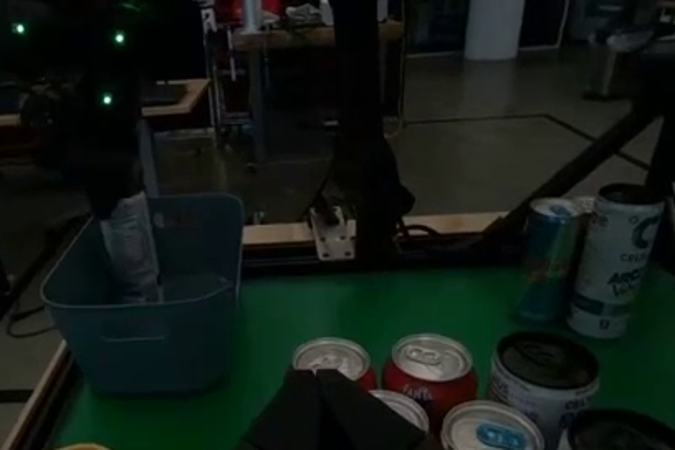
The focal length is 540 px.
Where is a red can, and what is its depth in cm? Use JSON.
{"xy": [325, 354], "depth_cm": 38.2}
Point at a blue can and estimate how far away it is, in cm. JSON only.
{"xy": [556, 217], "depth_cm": 54.0}
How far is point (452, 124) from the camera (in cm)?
443.1
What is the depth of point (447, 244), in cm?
75.8
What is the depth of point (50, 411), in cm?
52.2
